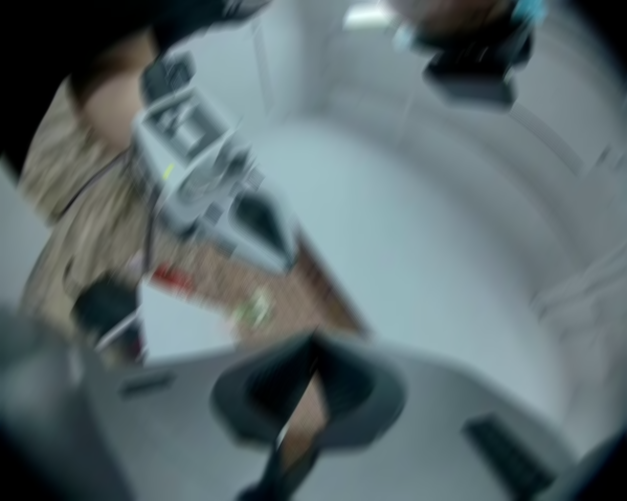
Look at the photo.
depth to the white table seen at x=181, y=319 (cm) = 47.1
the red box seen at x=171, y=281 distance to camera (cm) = 78.4
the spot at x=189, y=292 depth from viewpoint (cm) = 90.5
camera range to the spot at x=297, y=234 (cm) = 115.1
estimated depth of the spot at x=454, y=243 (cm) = 89.6
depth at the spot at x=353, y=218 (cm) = 102.9
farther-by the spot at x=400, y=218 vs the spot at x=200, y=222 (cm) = 90.1
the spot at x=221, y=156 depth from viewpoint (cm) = 11.0
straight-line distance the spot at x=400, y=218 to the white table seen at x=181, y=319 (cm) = 133.2
